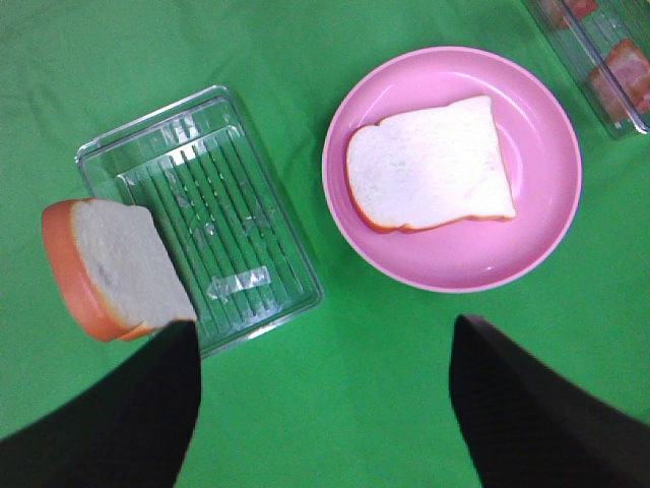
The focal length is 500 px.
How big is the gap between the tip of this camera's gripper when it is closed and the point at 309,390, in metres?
0.32

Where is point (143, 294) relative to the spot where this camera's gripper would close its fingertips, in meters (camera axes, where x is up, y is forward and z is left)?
(-0.019, 0.227, 0.124)

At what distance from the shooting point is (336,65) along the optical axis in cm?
45.9

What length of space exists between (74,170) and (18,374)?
7.05 inches

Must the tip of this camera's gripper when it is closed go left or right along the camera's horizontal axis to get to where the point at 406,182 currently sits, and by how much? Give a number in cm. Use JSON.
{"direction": "right", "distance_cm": 7.0}

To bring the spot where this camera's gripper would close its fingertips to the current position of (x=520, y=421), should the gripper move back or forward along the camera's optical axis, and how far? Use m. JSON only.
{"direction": "back", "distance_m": 0.035}

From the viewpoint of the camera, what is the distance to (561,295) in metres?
0.43

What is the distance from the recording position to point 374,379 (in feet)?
1.38

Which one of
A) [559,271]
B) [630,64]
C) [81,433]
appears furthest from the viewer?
[559,271]

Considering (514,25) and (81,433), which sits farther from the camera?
(514,25)

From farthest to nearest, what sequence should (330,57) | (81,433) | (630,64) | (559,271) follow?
(330,57), (559,271), (630,64), (81,433)

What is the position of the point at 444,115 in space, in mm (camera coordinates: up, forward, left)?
(90, 424, -102)

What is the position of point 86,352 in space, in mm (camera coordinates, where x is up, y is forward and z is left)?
(-110, 427, 199)

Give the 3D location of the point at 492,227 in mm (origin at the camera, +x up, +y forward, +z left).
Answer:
(-5, 434, -146)

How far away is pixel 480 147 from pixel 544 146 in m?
0.06

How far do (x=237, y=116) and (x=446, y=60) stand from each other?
189 mm

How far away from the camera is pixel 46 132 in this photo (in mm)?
454

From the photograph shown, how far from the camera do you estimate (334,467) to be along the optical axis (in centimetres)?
41.1

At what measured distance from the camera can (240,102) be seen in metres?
0.46

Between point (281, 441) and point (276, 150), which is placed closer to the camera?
point (281, 441)

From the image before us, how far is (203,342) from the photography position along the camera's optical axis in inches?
16.68

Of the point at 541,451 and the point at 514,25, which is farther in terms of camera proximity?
the point at 514,25

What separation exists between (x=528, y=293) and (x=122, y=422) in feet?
1.34

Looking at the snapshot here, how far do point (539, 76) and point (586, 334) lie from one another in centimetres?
22.9

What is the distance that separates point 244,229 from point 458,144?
0.20 m

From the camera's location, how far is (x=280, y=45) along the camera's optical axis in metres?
0.46

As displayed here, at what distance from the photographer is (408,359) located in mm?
422
